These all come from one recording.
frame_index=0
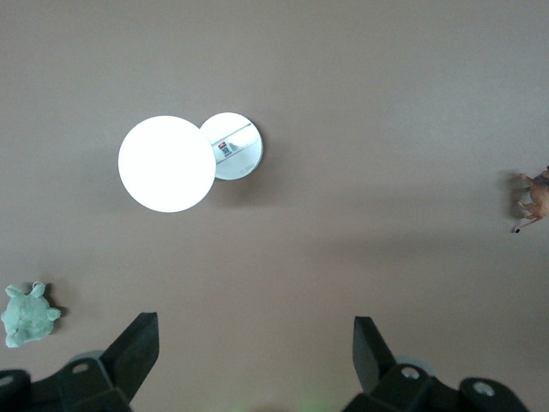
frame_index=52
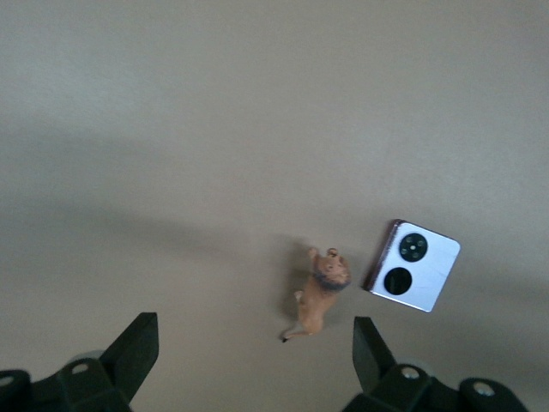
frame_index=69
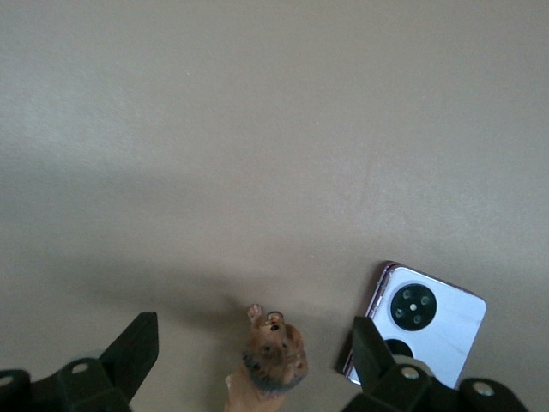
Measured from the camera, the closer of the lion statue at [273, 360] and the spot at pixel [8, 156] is the lion statue at [273, 360].
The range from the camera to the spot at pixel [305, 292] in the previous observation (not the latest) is 0.321 metres.
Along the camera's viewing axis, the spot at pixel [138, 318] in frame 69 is 0.140 metres out.
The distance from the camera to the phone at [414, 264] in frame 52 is 0.352 metres.
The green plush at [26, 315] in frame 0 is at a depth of 0.630 metres.
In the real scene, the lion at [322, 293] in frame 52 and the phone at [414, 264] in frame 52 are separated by 0.116 metres, point to point.
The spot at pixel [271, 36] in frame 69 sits 0.217 metres from the camera.
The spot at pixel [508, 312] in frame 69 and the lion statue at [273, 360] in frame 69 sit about 0.190 metres from each other.
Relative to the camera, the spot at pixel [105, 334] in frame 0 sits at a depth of 0.684 metres.
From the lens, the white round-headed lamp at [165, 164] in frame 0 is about 0.406 metres away.
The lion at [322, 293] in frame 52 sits 0.305 metres from the camera.
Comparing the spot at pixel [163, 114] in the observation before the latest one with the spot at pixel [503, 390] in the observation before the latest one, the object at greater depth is the spot at pixel [163, 114] in the observation before the latest one.
